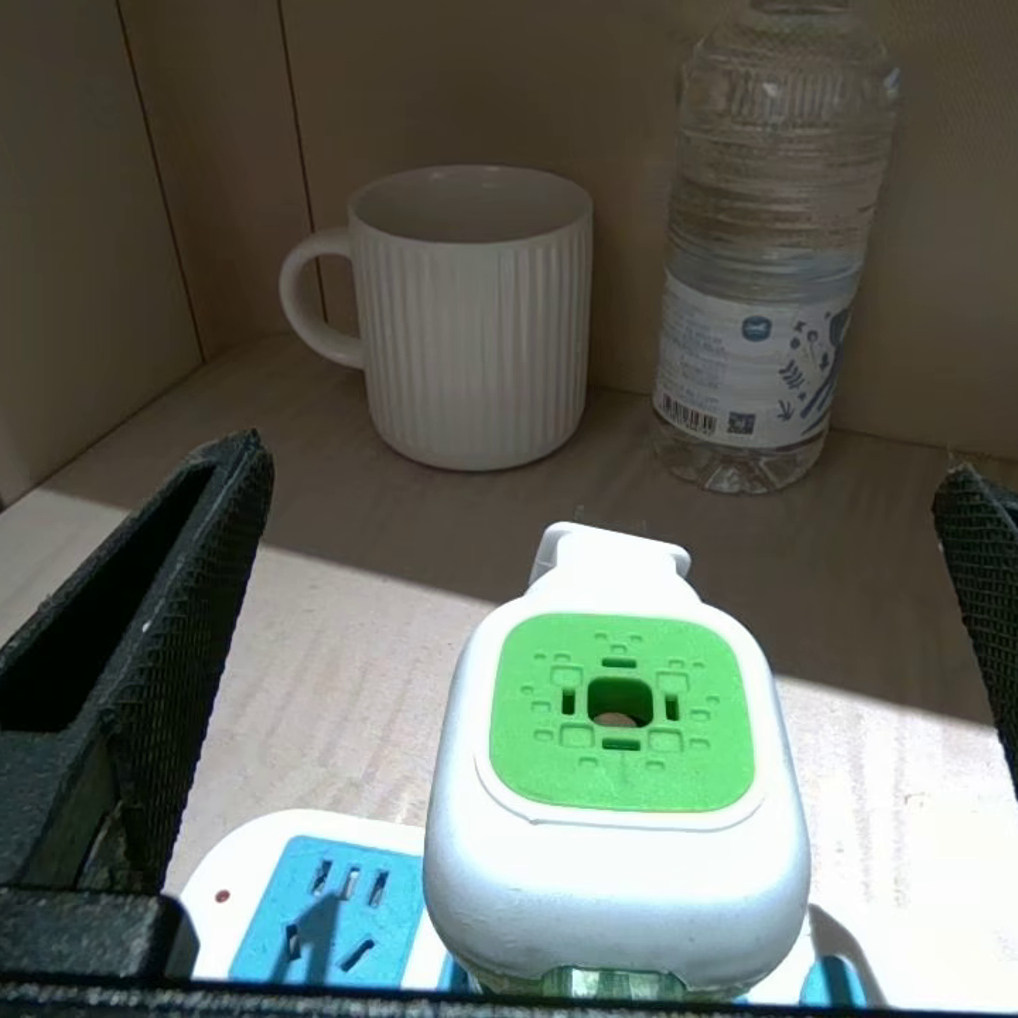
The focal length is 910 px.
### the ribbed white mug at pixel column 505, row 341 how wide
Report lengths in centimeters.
It's about 12.5 cm across.

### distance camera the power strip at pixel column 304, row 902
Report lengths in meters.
Estimated at 0.185 m.

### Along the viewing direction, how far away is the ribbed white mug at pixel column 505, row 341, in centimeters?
Around 33.0 cm.

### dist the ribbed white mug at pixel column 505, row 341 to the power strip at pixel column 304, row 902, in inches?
roughly 8.1 in

